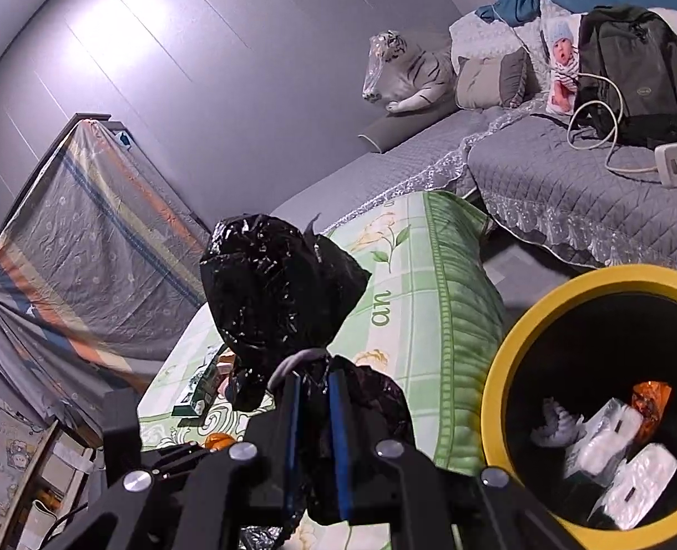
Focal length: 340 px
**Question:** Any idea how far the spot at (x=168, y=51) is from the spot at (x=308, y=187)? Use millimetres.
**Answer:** The distance is about 1290 millimetres.

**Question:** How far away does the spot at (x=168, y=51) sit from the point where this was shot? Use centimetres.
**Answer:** Looks like 157.8 centimetres.

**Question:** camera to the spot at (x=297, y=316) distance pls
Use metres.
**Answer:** Somewhere near 0.145 metres.

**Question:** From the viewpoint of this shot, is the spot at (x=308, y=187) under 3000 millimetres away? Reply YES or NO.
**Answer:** YES

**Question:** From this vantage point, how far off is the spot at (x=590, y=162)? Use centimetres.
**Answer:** The camera is 60.0 centimetres from the spot at (x=590, y=162).

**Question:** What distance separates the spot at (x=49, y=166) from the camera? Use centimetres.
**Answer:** Maybe 124.2 centimetres.

